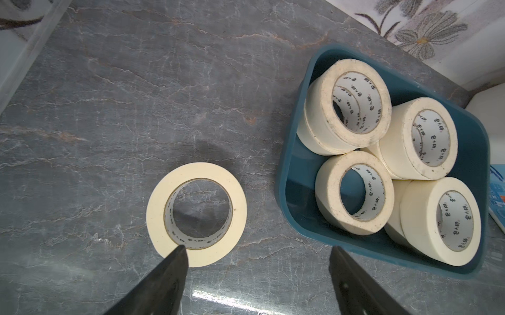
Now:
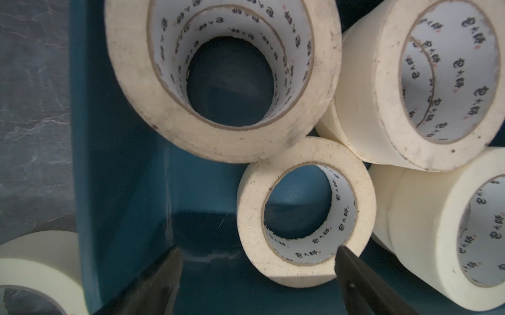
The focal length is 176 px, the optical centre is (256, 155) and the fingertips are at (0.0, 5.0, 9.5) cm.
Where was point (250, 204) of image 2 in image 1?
[335, 175]
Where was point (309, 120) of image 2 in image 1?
[377, 137]
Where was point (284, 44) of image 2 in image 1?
[361, 107]
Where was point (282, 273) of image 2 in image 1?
[345, 220]
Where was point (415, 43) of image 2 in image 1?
[414, 124]
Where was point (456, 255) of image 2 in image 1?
[436, 224]
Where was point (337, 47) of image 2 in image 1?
[389, 114]
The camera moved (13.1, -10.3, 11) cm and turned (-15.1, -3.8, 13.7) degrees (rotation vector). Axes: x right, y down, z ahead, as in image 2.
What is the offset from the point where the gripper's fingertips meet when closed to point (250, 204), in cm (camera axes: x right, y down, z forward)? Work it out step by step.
In image 1: (335, 175)
Lens distortion: small
With the camera's turn undone = (335, 175) rotated by (15.1, 3.8, -13.7) degrees = (348, 107)
Parallax in x = 348 - 250 = 98 px
Pixels from centre = 348 - 256 = 92 px
Depth = (focal length * move right - pixels from centre * move ahead) / parallax = (176 * 13.1 - 92 * 11) / 98 = (2305.6 - 1012) / 98 = 1293.6 / 98 = 13.2 cm
Right of the camera ≈ -0.5 cm
Down from the camera ≈ 3.4 cm
From the fingertips = (right, down, depth) - fingertips = (-0.5, 3.4, 13.2) - (0.0, 5.0, 9.5) = (-0.5, -1.6, 3.7) cm
Between the fingers? no
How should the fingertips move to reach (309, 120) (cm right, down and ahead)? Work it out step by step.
In image 1: (377, 137)
Lens distortion: small
With the camera's turn undone = (377, 137) rotated by (15.1, 3.8, -13.7) degrees = (392, 51)
Parallax in x = 392 - 309 = 83 px
Pixels from centre = 392 - 256 = 136 px
Depth = (focal length * move right - pixels from centre * move ahead) / parallax = (176 * 13.1 - 136 * 11) / 83 = (2305.6 - 1496) / 83 = 809.6 / 83 = 9.8 cm
Right of the camera = (x - centre x) * depth / focal length = (309 - 256) * 9.8 / 176 = 3.0 cm
Down from the camera = (y - centre y) * depth / focal length = (120 - 155) * 9.8 / 176 = -1.9 cm
From the fingertips = (right, down, depth) - fingertips = (3.0, -1.9, 9.8) - (0.0, 5.0, 9.5) = (3.0, -6.9, 0.3) cm
Between the fingers? no
